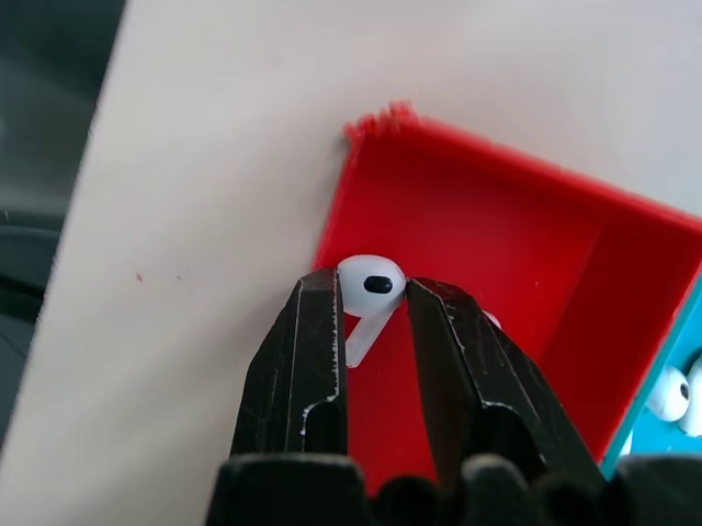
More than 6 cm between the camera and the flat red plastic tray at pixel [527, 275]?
Yes.
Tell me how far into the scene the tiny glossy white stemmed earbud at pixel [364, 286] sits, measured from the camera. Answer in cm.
Roughly 10.1 cm.
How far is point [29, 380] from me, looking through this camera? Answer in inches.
Roughly 4.3 in.
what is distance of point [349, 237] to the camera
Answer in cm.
Roughly 10.7 cm.
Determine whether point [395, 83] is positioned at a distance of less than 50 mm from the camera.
No.
